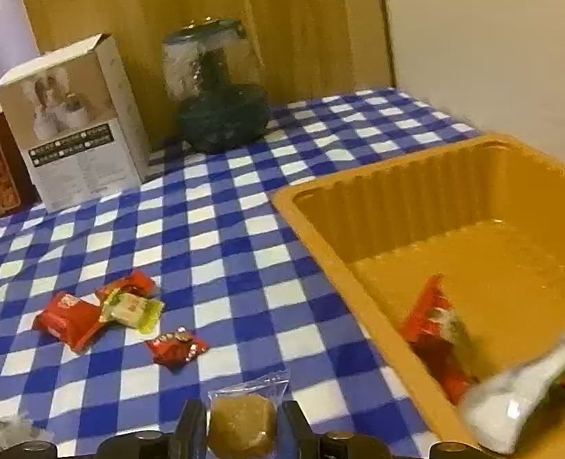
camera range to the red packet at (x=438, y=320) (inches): 9.5
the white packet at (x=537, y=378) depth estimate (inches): 9.0
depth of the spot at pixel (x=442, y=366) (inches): 9.5
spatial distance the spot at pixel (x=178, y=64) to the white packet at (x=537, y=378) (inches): 20.7
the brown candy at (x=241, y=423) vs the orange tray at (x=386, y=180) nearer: brown candy
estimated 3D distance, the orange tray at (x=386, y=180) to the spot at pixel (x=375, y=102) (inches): 15.0
